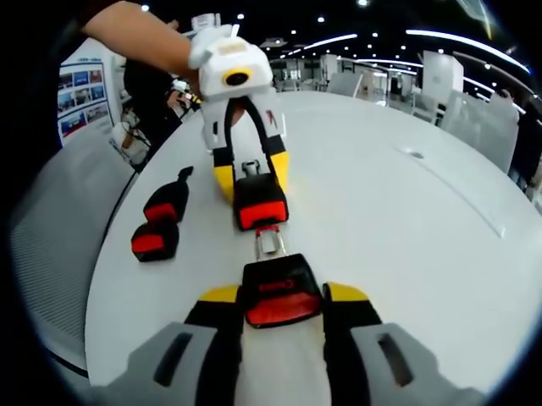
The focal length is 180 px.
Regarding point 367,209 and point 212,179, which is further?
point 212,179

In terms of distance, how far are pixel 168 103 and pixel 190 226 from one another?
1053 millimetres

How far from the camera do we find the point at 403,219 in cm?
17.1

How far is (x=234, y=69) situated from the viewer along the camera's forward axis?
118 millimetres

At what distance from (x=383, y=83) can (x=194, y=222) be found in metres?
6.63

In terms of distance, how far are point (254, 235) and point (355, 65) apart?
6.79m

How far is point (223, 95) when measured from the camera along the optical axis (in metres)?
0.15

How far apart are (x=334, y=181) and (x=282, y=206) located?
10.6cm

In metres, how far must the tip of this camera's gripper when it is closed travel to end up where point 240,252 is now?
0.06

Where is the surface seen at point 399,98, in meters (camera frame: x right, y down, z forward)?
(3.891, -3.466, 3.897)

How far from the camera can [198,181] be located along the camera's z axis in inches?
10.70

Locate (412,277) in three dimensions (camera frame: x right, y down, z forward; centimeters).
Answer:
(12.3, 6.3, 11.8)

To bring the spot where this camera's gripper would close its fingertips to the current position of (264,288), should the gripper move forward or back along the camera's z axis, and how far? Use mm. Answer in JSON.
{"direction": "back", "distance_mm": 23}

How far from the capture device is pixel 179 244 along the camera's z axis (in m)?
0.17

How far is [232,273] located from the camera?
0.14 m

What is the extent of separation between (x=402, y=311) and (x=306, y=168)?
0.23 meters

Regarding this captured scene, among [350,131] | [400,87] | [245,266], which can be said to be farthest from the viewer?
[400,87]

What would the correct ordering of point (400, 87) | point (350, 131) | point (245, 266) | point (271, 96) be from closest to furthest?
point (245, 266) < point (271, 96) < point (350, 131) < point (400, 87)

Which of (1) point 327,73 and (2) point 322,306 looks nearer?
(2) point 322,306

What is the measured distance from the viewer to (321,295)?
0.10 metres

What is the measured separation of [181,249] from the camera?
16.8cm

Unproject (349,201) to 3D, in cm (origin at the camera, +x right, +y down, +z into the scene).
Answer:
(8.7, -0.7, 20.3)

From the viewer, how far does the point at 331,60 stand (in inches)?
170.86

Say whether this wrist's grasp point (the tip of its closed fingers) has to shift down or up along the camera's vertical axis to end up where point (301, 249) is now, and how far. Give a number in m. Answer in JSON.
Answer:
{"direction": "up", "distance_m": 0.023}

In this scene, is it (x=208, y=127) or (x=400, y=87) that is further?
(x=400, y=87)

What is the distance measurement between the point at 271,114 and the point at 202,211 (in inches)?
5.67

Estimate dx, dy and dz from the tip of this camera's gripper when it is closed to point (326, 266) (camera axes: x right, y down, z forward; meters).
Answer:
(0.038, -0.011, 0.018)
